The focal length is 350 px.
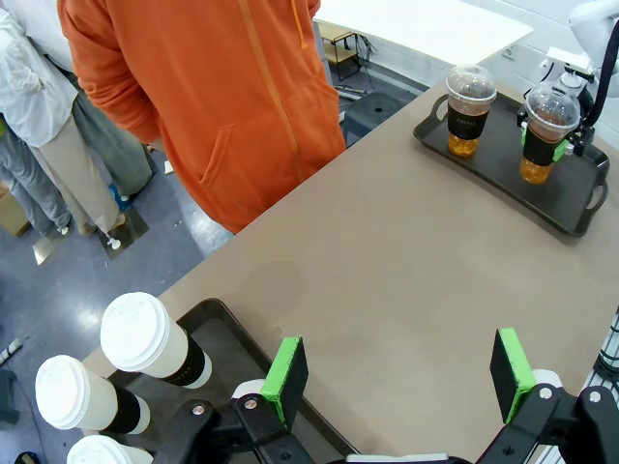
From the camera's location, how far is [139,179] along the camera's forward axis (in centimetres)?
193.1

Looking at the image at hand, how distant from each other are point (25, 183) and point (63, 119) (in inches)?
27.76

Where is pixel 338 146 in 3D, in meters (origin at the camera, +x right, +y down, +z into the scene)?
(0.062, -0.196, 0.739)

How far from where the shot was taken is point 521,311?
44.9 centimetres

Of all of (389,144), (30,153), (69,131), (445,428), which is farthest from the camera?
(30,153)

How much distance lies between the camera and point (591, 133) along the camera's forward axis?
0.42m

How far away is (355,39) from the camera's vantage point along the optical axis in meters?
2.24

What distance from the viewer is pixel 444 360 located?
43.5cm

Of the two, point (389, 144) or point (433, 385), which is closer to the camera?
point (433, 385)

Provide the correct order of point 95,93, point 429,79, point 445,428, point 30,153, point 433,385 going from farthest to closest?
point 429,79 → point 30,153 → point 95,93 → point 433,385 → point 445,428

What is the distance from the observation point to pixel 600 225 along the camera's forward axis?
0.50m

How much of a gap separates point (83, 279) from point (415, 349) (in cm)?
192.2

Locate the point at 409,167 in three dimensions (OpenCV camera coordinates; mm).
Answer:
(189, -131, 635)

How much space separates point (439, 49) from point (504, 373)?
1.06m

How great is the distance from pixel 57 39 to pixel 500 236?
1.65m

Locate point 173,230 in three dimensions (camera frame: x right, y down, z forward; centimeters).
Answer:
(-73.3, -3.6, 179.9)

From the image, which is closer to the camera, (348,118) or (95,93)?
(95,93)

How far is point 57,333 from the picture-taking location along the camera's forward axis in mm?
1541

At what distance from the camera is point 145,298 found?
358 millimetres

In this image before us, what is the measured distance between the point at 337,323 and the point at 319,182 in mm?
275

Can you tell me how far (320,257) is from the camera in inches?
21.85

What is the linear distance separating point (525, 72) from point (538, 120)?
138.1 cm

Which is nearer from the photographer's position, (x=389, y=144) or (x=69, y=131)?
(x=389, y=144)
